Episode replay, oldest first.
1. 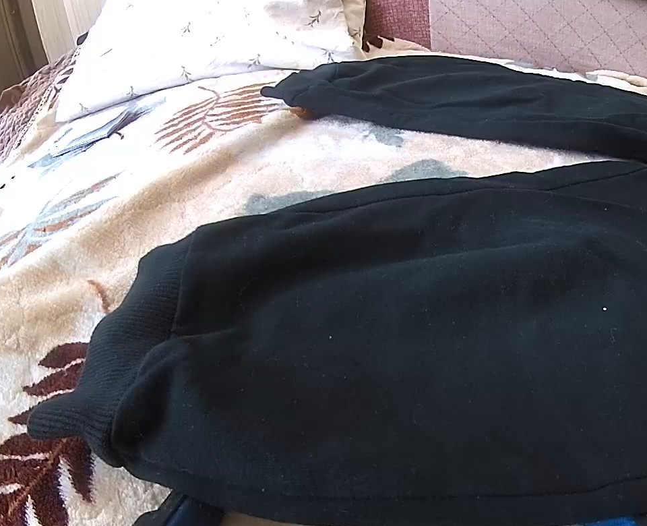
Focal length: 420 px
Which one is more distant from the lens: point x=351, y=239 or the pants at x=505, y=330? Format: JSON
{"value": "point x=351, y=239"}

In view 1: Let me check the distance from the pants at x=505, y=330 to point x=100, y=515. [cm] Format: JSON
{"value_cm": 14.1}

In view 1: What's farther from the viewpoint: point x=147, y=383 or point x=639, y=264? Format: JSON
{"value": "point x=639, y=264"}

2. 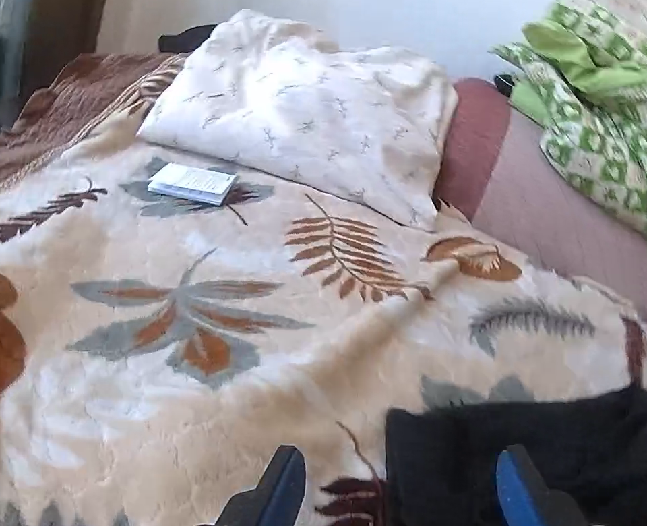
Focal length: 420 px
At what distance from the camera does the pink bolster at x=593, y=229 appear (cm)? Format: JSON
{"value_cm": 56.4}

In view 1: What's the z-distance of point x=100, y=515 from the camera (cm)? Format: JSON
{"value_cm": 9.7}

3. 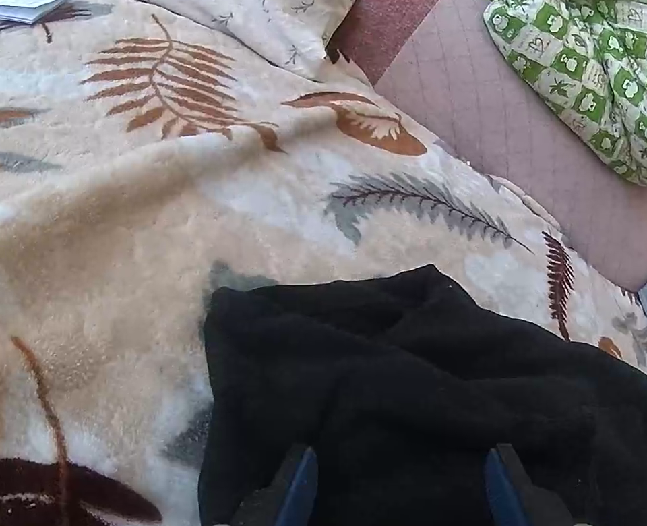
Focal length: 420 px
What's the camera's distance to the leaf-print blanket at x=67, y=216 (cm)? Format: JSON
{"value_cm": 13.5}

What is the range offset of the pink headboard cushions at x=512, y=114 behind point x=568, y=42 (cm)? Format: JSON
{"value_cm": 8.9}

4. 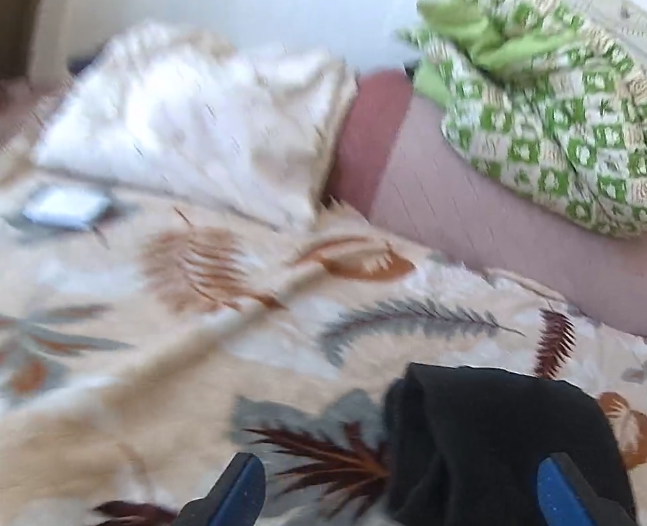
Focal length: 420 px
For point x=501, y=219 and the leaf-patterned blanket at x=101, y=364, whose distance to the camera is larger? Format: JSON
{"value": "point x=501, y=219"}

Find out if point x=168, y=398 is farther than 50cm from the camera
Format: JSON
{"value": false}

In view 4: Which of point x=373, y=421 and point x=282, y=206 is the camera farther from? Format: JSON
{"value": "point x=282, y=206"}

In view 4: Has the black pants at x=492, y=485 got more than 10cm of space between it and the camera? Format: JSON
{"value": true}

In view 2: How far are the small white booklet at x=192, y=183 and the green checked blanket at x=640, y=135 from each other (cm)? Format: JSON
{"value_cm": 62.6}

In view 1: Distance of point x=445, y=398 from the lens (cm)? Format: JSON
{"value_cm": 10.3}

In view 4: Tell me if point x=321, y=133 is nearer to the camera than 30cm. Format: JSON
{"value": false}

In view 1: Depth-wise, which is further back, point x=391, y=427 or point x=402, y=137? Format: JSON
{"value": "point x=402, y=137"}

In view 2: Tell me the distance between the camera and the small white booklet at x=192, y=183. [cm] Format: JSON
{"value_cm": 42.2}

